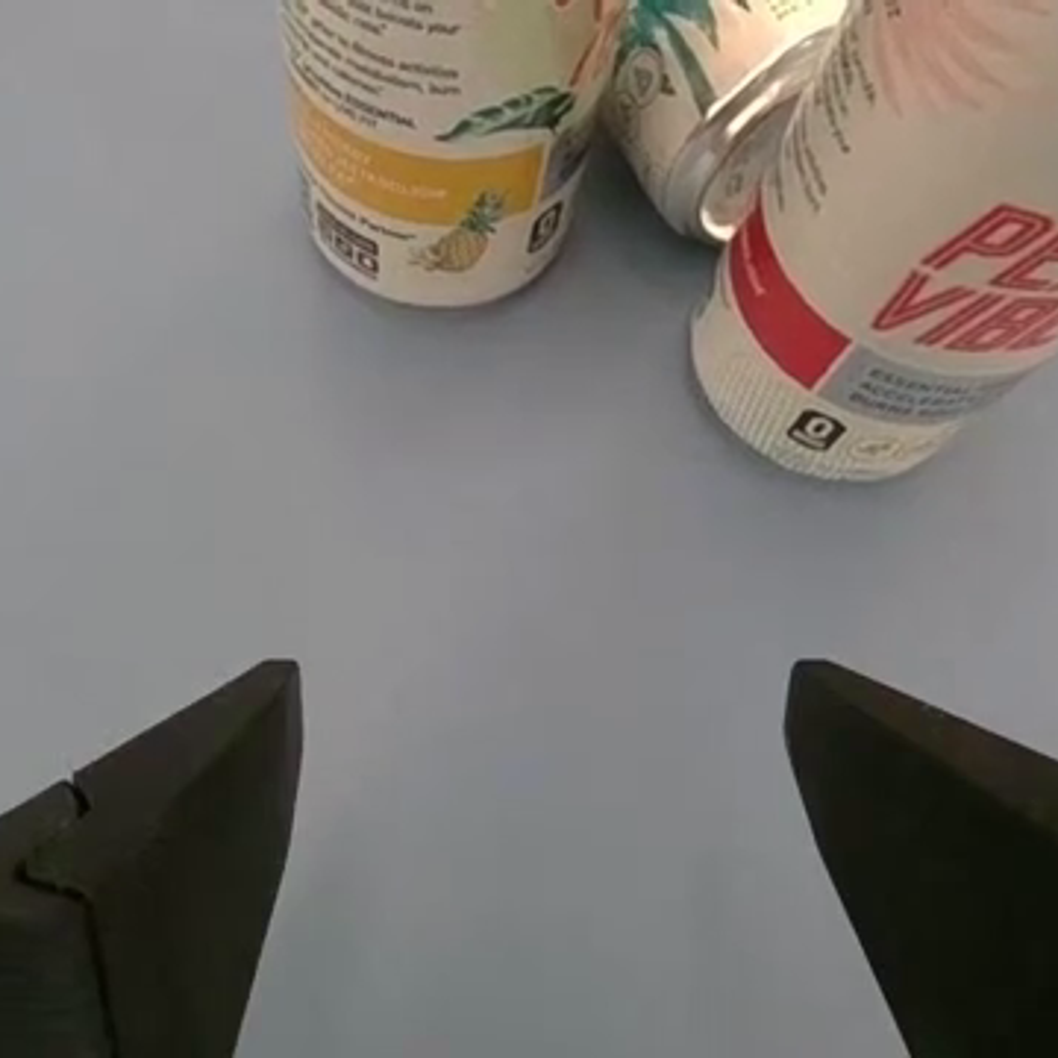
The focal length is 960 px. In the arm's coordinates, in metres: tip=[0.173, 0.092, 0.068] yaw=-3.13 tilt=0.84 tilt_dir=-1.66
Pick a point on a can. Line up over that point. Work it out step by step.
Can: pixel (1033, 136)
Going straight down, the gripper lands at: (476, 820)
Gap right in the picture ≈ 0.052 m
Gap up in the picture ≈ 0.055 m
Picture right, in the arm's axes = (cos(yaw), sin(yaw)) = (cos(-3.13), sin(-3.13)) = (-1.000, -0.012)
Picture up, in the arm's axes = (-sin(yaw), cos(yaw)) = (0.012, -1.000)
Move = gap right × picture right + gap up × picture up = 0.052 × (-1.000, -0.012) + 0.055 × (0.012, -1.000) = (-0.051, -0.056) m
Target = tip + move = (0.173, 0.092) + (-0.051, -0.056) = (0.122, 0.036) m
Length of the move = √((-0.051)² + (-0.056)²) = 0.076 m
Lined up already (within 0.02 m)? 0.076 ≥ 0.02, so no
